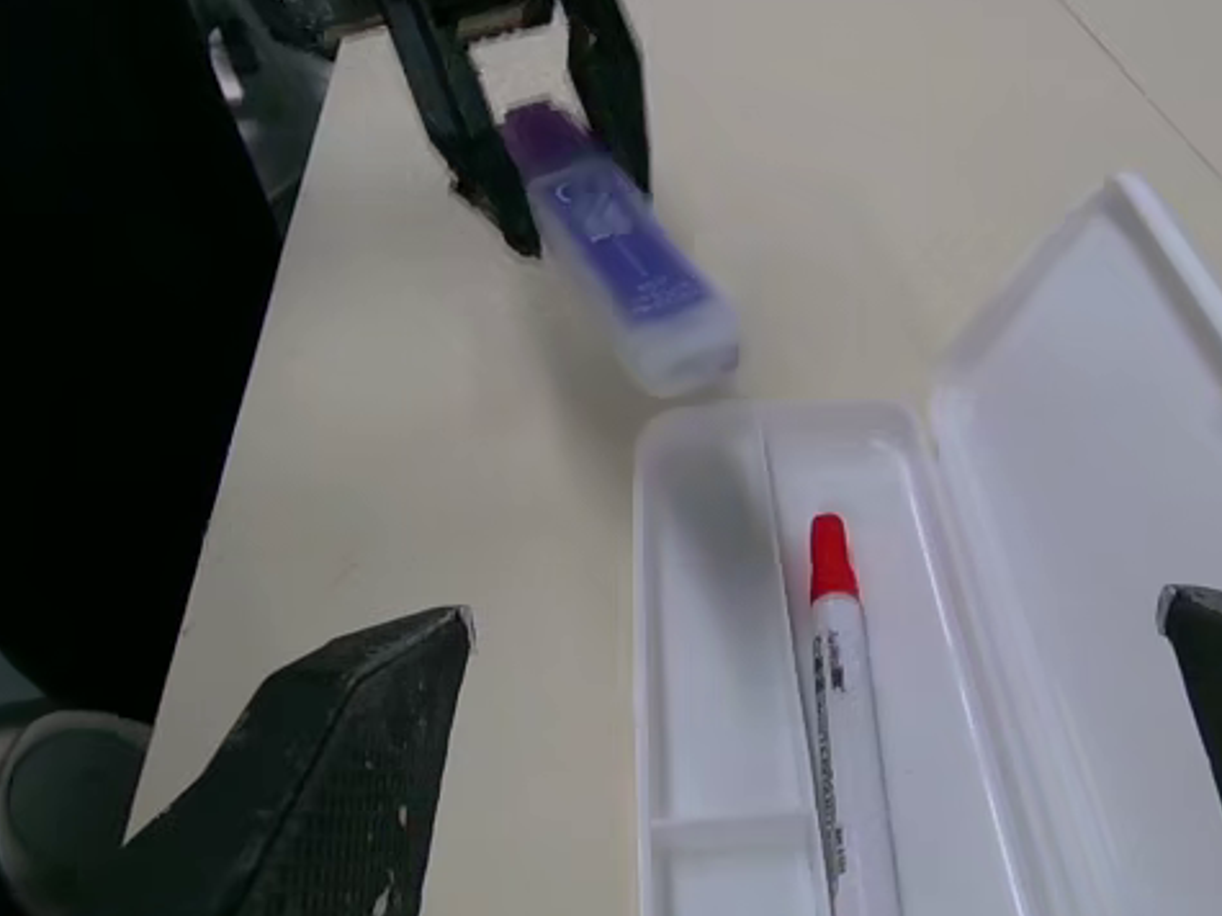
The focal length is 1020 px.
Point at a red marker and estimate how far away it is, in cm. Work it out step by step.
Position in the image: (842, 791)
Endpoints: (815, 760), (879, 752)
Apparent span = sqrt((879 - 815)**2 + (760 - 752)**2) = 64 px
True span ~ 1.5 cm
Distance from the camera = focal length * true span / apparent span = 1020 * 1.5 / 64 = 23.9 cm
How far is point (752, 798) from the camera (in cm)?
24.0
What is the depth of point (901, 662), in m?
0.262
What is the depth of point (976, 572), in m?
0.272
